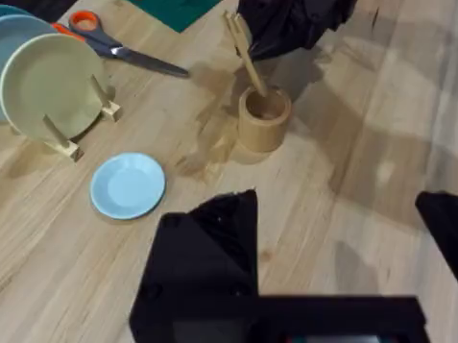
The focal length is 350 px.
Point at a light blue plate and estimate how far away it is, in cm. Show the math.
Pixel: (128, 183)
Edge pixels: (90, 186), (164, 186)
Apparent size = 164 - 90 = 74 px
True size ≈ 7.8 cm
Distance from the camera = focal length · true size / apparent size = 350 · 7.8 / 74 = 36.9 cm
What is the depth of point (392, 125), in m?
0.45
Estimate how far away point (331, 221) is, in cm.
38.9
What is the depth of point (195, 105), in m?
0.45
